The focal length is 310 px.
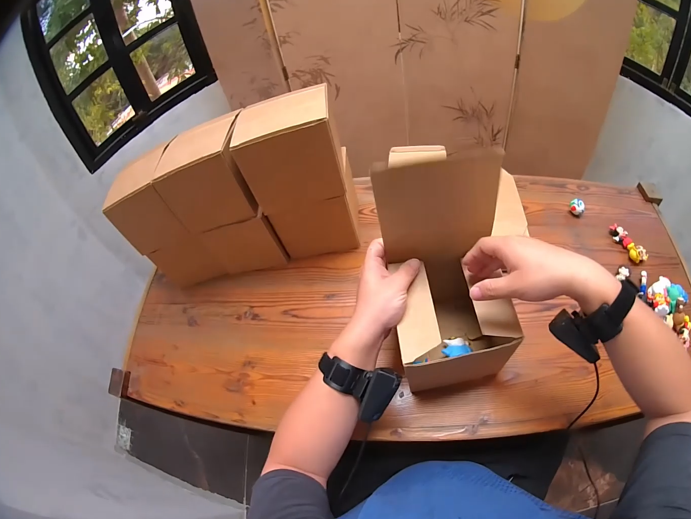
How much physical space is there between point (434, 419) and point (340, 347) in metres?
0.210

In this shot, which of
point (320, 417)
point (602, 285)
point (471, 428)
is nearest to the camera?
point (602, 285)

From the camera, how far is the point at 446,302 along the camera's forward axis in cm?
48.8

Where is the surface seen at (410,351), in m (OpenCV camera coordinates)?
(0.074, 0.108, 0.345)

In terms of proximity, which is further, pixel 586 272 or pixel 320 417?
pixel 320 417

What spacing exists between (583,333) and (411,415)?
0.296 m

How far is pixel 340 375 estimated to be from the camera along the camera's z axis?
0.342m

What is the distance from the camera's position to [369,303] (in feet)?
1.179

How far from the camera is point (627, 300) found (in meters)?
0.199

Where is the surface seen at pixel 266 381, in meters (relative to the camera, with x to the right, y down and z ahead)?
(-0.149, 0.211, 0.515)

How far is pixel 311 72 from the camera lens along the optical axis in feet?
3.147

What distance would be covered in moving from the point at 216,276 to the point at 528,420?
0.691 m

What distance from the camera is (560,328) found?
0.264m

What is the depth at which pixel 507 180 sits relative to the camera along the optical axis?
596 mm

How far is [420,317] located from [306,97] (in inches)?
14.69

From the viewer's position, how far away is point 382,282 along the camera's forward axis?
0.368 m

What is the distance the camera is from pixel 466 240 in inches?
15.60

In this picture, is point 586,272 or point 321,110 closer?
point 586,272

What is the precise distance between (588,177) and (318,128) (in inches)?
49.22

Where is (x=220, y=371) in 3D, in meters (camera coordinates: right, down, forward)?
(-0.255, 0.208, 0.545)

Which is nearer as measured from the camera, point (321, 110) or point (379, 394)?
point (379, 394)

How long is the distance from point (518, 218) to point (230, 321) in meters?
0.621

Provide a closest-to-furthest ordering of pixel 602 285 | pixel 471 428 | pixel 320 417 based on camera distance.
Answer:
pixel 602 285 → pixel 320 417 → pixel 471 428
